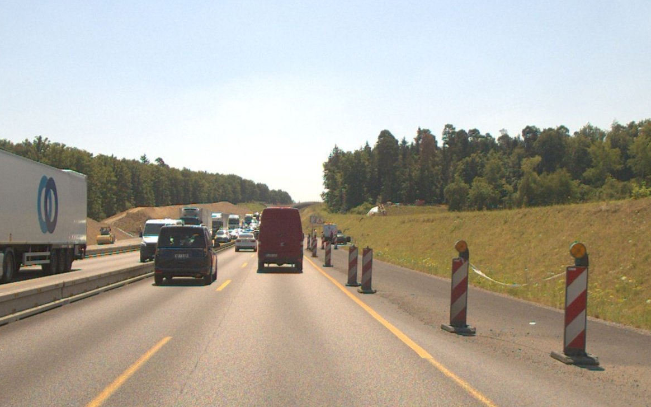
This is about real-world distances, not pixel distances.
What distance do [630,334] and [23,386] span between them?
10.4 meters

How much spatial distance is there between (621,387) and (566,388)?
0.70m

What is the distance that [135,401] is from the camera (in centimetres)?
841

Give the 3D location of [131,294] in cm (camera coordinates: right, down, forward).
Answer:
(-507, 226, 2332)

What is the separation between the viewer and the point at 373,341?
1343cm

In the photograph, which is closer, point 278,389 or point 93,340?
point 278,389

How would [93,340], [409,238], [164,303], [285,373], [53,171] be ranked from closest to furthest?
1. [285,373]
2. [93,340]
3. [164,303]
4. [53,171]
5. [409,238]

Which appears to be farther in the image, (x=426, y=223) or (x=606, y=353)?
(x=426, y=223)

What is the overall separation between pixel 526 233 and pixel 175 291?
23.9 m

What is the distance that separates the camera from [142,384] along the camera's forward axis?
9.26 meters

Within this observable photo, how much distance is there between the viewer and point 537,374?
10.5m

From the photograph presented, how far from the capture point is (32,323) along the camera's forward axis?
51.0 feet

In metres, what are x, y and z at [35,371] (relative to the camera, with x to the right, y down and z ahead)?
(-3.28, 1.81, 10.04)

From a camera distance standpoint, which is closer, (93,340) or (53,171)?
(93,340)

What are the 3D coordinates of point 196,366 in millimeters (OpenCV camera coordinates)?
(-1544, 1862, 10728)

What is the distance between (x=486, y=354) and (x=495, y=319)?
553 cm

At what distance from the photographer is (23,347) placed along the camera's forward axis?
12302mm

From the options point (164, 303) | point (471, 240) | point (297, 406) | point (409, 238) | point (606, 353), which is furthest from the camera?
point (409, 238)

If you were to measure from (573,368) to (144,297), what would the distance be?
13.6 meters

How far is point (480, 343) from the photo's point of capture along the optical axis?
1350 centimetres

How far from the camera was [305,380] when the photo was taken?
9.70 metres

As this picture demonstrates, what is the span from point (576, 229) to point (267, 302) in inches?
803

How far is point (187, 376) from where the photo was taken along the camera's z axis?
32.7 feet
